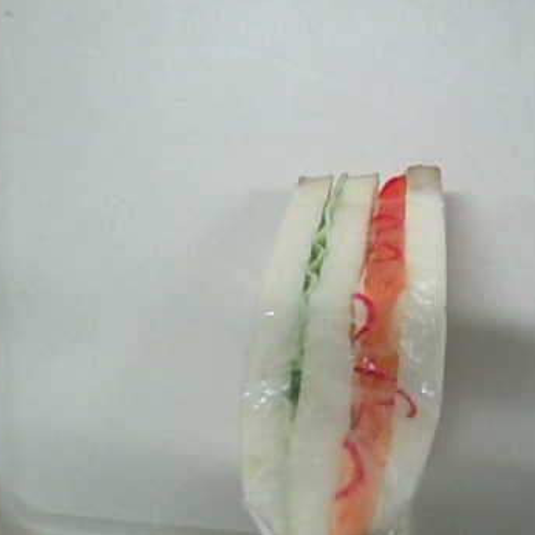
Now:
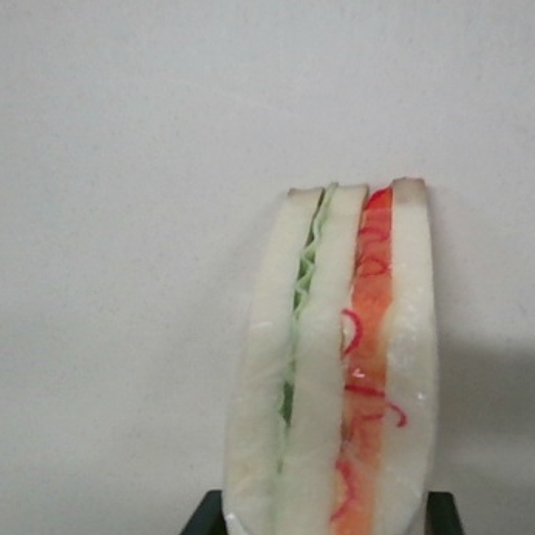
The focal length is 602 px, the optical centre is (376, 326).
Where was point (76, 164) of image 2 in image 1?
[143, 128]
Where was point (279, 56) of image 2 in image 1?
[333, 31]
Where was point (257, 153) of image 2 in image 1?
[310, 122]
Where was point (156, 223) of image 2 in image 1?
[216, 184]
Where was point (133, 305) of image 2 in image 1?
[192, 259]
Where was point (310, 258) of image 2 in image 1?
moved
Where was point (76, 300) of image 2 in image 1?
[140, 253]
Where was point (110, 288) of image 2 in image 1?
[171, 243]
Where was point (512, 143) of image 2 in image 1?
out of view
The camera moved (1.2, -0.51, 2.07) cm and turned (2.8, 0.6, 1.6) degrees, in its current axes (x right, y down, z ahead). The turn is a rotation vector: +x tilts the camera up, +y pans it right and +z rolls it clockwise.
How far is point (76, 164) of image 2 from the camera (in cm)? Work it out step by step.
Match in image 1: (143, 128)
Lens distortion: small
Without the rotation = (143, 128) rotated by (-2.8, -0.6, -1.6) degrees = (134, 166)
Shift in x = 134 - 76 = 58 px
Pixels from centre = 134 - 376 = -242 px
Depth = (focal length * move right - pixels from centre * move ahead) / shift = (602 * 1.2 - (-242) * 2.07) / 58 = (722.4 - (-500.94)) / 58 = 1223.34 / 58 = 21.1 cm
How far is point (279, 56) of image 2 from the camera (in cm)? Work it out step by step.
Match in image 1: (333, 31)
Lens distortion: small
Without the rotation = (333, 31) rotated by (-2.8, -0.6, -1.6) degrees = (320, 68)
Shift in x = 320 - 279 = 41 px
Pixels from centre = 320 - 376 = -56 px
Depth = (focal length * move right - pixels from centre * move ahead) / shift = (602 * 1.2 - (-56) * 2.07) / 41 = (722.4 - (-115.92)) / 41 = 838.32 / 41 = 20.4 cm
